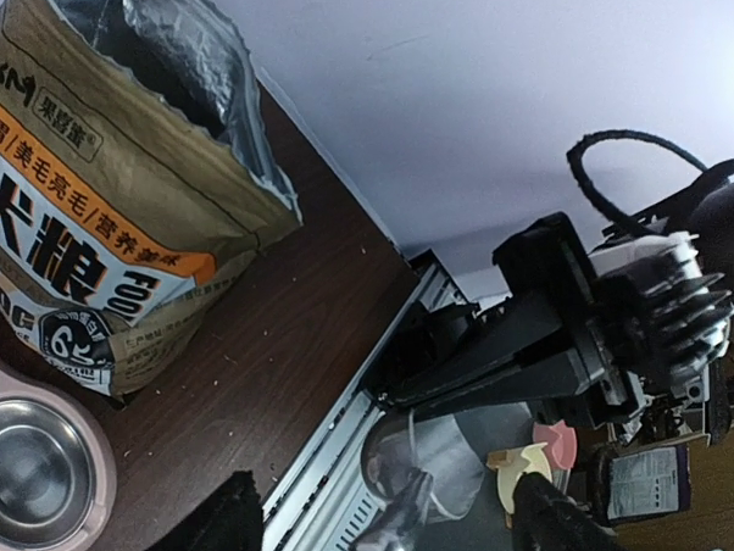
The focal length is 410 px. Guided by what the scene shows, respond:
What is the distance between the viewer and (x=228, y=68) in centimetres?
18.4

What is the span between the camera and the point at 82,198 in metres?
0.150

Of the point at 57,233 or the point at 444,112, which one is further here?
the point at 444,112

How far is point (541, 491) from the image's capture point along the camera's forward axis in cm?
7.6

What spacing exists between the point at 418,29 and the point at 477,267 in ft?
1.383

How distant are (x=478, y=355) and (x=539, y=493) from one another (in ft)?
0.278

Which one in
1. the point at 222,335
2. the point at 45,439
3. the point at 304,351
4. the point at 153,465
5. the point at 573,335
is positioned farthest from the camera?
the point at 304,351

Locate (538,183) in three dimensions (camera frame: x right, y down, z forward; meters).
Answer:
(0.267, -0.145, 0.593)

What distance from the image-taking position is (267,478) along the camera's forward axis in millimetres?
390

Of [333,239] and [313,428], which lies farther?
[333,239]

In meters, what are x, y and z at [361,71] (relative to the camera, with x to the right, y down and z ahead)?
(-0.011, -0.334, 0.617)

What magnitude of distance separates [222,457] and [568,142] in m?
0.609

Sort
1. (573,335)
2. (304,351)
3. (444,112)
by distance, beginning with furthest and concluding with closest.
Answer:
(444,112) > (304,351) > (573,335)

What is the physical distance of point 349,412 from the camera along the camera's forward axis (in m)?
0.495

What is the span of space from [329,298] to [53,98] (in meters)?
0.447

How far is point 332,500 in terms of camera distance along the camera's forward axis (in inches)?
16.66

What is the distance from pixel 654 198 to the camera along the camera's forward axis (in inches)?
20.19

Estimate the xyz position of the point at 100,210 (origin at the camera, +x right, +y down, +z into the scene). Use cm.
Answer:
(-11.8, -2.9, 15.4)

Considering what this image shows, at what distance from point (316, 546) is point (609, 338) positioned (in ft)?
1.284

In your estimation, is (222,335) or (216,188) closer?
(216,188)

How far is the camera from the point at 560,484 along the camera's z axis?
70.7 cm

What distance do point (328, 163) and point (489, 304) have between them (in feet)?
1.286

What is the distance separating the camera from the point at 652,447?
1101 mm
